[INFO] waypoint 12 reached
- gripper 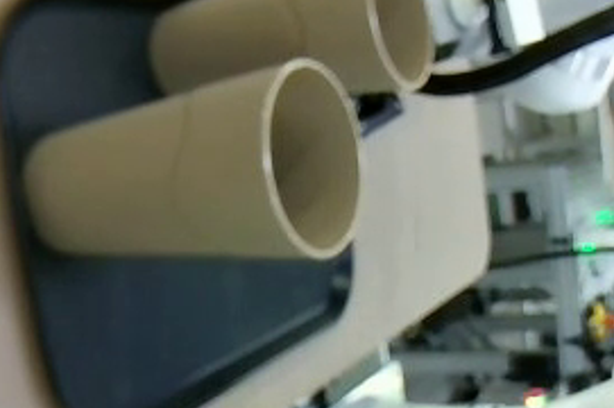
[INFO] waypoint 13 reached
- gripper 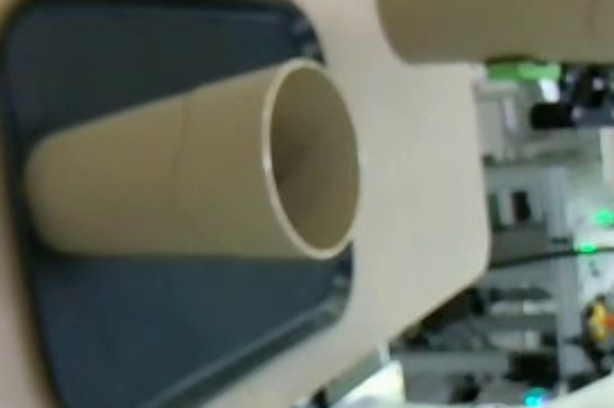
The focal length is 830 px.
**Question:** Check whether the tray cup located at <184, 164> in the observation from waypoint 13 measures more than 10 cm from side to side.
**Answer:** no

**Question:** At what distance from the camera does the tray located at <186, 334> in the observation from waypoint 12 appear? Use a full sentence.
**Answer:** The tray located at <186, 334> in the observation from waypoint 12 has a depth from the camera of 52.1 cm.

